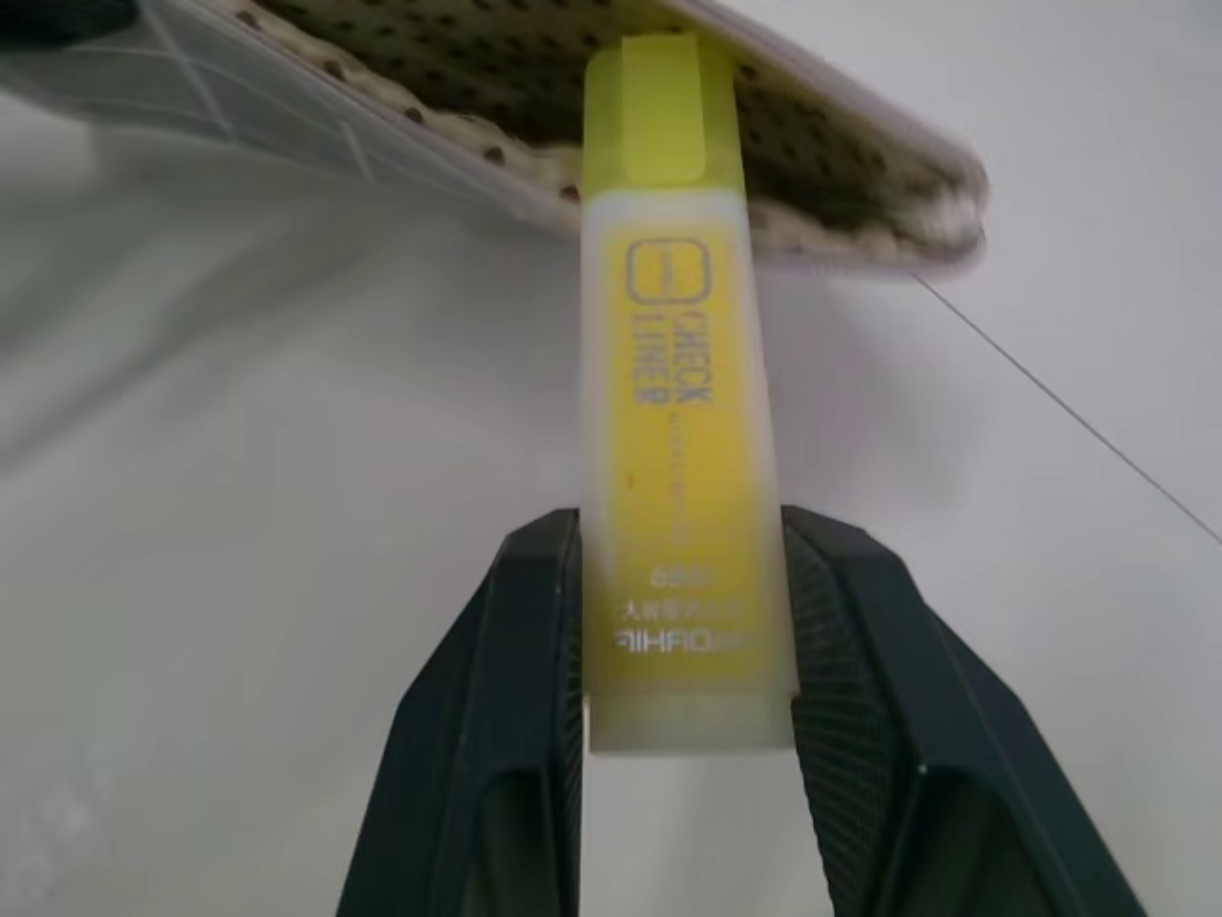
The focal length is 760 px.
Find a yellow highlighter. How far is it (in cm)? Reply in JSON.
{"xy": [684, 597], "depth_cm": 8.5}
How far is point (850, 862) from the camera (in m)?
0.067
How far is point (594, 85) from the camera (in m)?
0.117
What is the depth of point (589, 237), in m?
0.107
